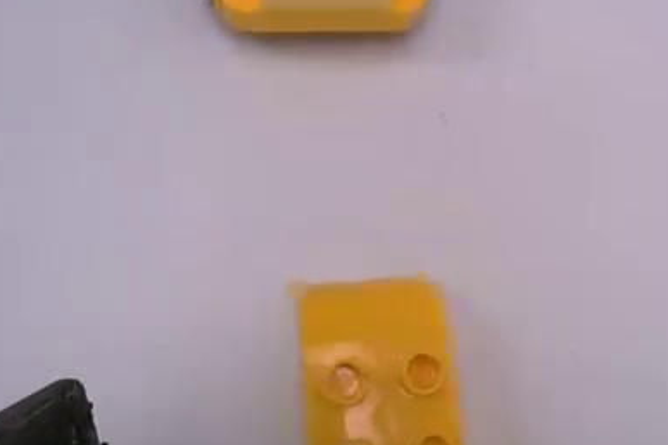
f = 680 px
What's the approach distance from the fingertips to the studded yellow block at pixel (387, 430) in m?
0.027

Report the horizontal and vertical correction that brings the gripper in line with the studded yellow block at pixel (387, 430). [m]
left by 0.007 and down by 0.031

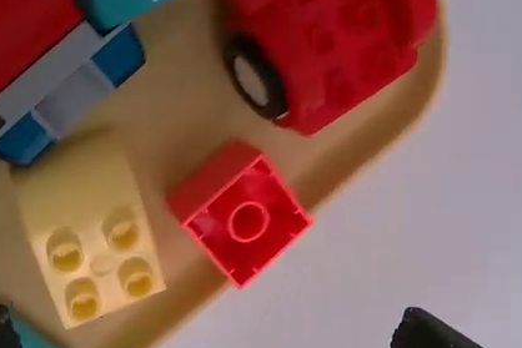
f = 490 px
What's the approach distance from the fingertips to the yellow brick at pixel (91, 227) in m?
0.043

